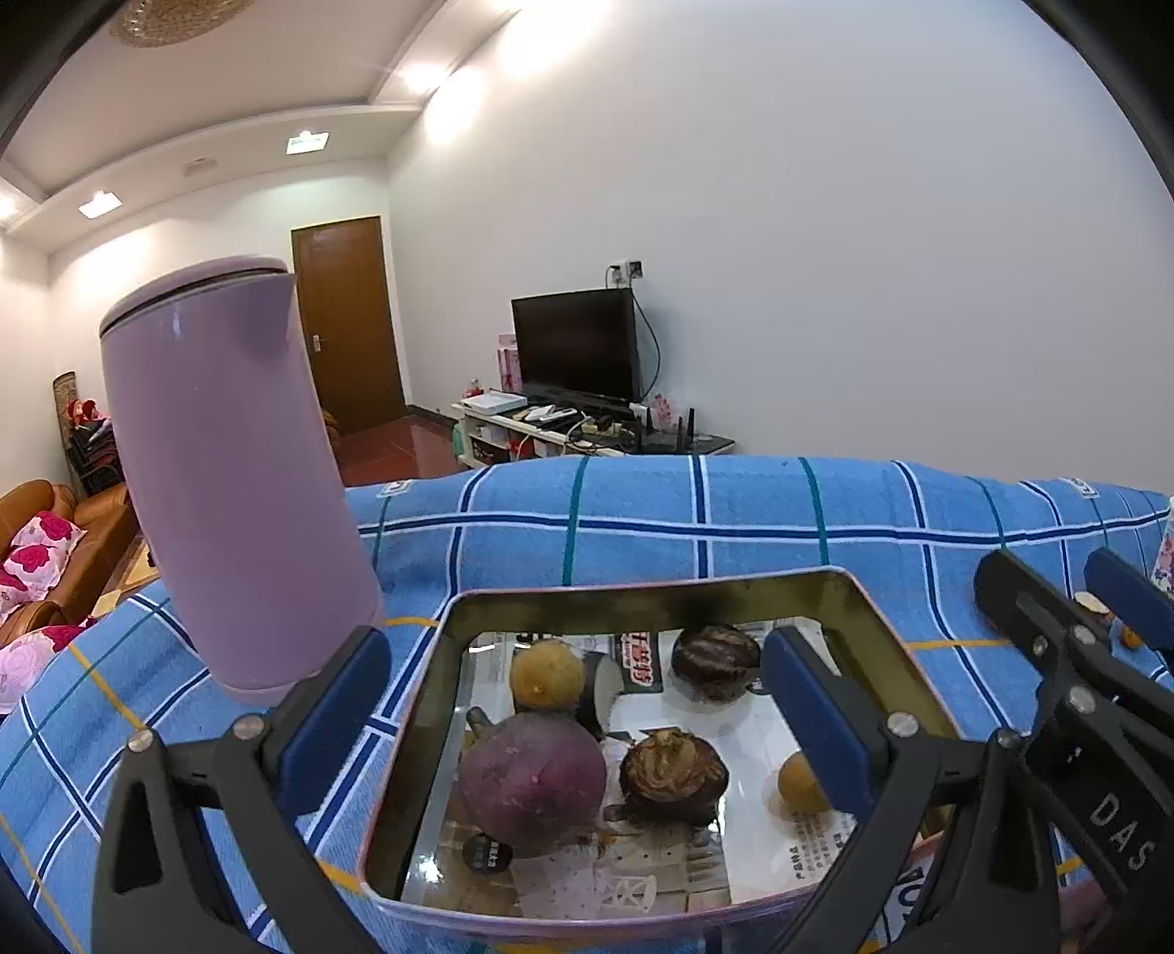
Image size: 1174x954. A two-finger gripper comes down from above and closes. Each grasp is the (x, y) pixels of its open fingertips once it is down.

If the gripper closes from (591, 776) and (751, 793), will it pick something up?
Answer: No

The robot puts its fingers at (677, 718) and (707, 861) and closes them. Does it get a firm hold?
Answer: Yes

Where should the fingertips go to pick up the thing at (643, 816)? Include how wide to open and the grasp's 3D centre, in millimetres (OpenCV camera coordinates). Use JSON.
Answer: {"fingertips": [[668, 725], [679, 857]], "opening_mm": 64, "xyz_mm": [38, 110, 146]}

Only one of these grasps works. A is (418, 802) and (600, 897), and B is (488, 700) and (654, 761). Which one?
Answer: B

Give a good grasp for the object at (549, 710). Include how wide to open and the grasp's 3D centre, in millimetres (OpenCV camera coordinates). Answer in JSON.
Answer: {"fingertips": [[458, 731], [658, 787]], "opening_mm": 79, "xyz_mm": [-9, 92, 140]}

